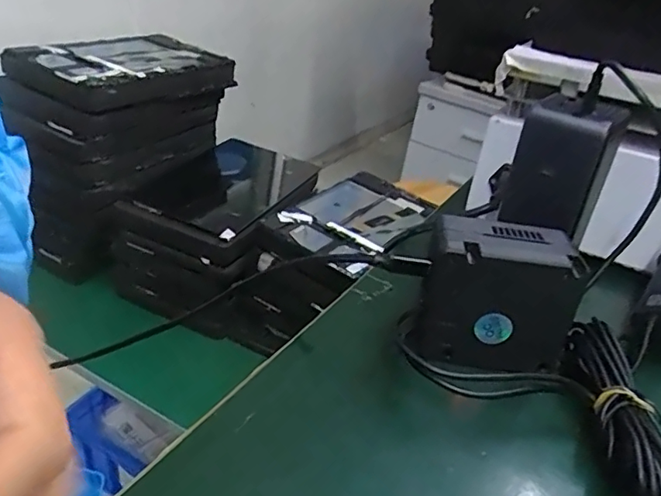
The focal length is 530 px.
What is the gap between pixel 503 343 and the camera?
291 mm

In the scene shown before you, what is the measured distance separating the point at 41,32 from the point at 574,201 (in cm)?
171.2

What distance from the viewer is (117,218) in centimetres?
62.5

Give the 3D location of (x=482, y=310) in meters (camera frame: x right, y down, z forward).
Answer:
(0.082, 0.034, 0.287)

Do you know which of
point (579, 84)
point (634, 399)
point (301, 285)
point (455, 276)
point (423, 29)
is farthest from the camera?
point (423, 29)

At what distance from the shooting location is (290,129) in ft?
6.951

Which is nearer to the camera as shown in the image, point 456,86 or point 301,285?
point 301,285

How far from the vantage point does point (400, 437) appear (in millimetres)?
260

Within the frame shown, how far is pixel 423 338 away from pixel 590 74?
0.640 ft

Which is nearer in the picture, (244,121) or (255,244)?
(255,244)

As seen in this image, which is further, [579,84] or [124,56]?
[124,56]

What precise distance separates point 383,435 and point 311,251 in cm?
31.4

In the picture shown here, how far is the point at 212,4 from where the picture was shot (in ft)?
6.077

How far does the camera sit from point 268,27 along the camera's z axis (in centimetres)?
186.6

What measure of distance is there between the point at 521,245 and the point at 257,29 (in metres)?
1.796

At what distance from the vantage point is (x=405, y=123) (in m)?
2.199

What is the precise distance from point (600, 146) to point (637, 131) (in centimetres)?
8.6

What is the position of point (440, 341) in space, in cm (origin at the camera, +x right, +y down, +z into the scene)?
(6.2, 5.3, 30.0)

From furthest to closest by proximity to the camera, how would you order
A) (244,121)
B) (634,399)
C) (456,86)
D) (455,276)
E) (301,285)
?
(244,121), (456,86), (301,285), (455,276), (634,399)

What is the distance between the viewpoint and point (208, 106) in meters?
0.737

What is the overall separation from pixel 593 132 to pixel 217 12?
183.0cm

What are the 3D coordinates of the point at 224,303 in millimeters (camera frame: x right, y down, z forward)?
(-126, 66, 629)

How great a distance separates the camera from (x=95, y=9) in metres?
1.611
